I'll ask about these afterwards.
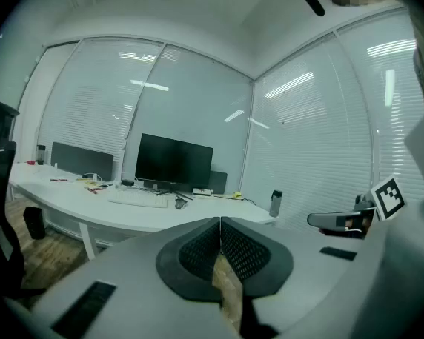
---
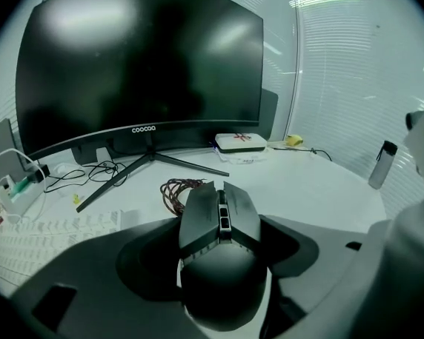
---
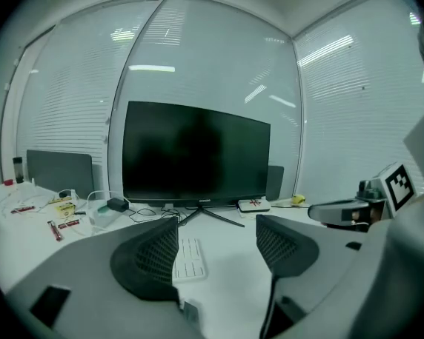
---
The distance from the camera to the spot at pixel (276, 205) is six hundred forty-three millimetres.
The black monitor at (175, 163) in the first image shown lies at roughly eight hundred ninety-six millimetres from the camera.
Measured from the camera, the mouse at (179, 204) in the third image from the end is seven hundred one millimetres away.
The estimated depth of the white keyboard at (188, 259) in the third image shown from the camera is two hundred fifty-four millimetres.
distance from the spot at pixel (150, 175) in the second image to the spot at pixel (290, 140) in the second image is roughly six hundred forty-eight millimetres
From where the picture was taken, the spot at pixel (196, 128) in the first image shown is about one thousand eighty-seven millimetres away.
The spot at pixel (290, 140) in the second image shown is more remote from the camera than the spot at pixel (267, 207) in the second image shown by three hundred twenty-six millimetres.
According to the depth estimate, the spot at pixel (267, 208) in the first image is nine hundred fourteen millimetres from the camera.
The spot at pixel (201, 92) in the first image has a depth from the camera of one thousand fifty-seven millimetres.
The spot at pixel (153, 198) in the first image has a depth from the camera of seven hundred eight millimetres.
